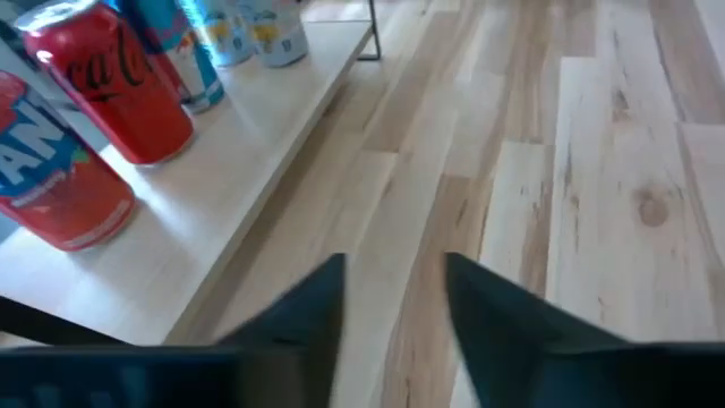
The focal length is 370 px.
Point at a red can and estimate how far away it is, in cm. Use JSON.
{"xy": [82, 41], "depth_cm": 23.8}
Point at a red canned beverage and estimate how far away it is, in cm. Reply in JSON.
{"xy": [66, 196], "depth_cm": 23.3}
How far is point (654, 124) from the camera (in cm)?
31.2
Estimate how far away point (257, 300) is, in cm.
27.0
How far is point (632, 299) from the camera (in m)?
0.224
